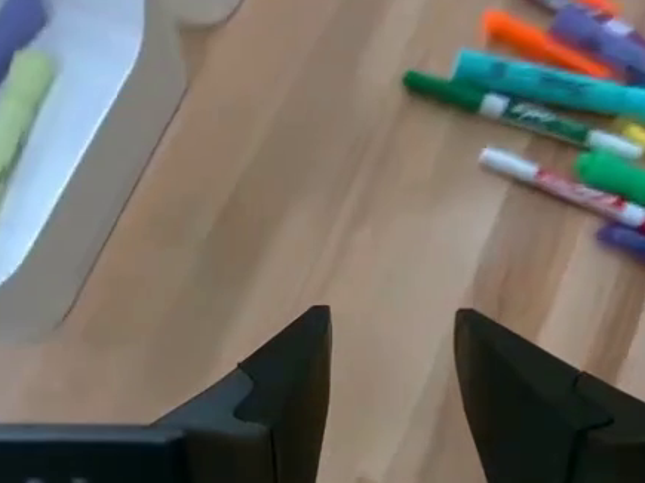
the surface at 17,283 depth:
0.21 m
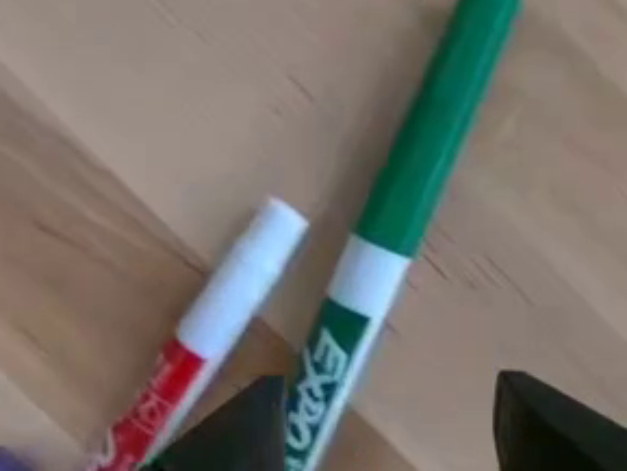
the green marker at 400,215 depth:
0.12 m
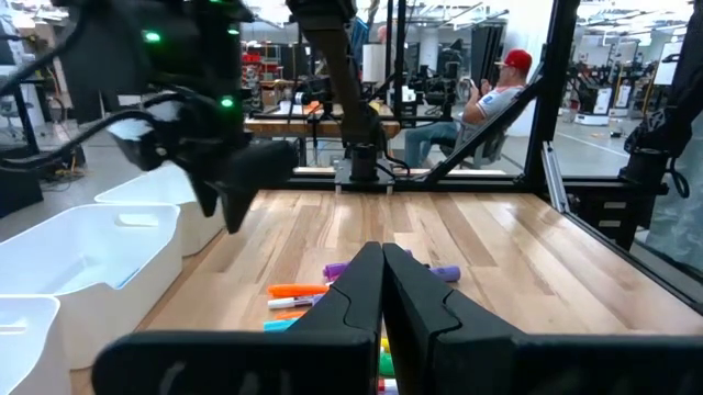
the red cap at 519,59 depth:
2.36 m
